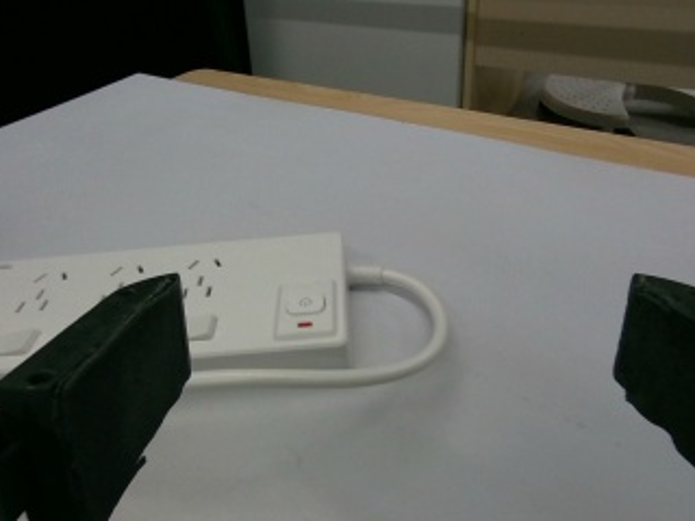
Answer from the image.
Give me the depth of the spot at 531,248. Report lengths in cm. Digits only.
28.5

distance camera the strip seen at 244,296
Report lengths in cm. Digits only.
23.9

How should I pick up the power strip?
Grip it by its plastic body rather than pulling on the cord.

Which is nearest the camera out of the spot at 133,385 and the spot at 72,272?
spot at 133,385

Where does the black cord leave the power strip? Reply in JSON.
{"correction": "the cord is white, not black", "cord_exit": "right end of the power strip"}

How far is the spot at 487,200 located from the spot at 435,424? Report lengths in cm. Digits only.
18.1

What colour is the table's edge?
Light wood brown

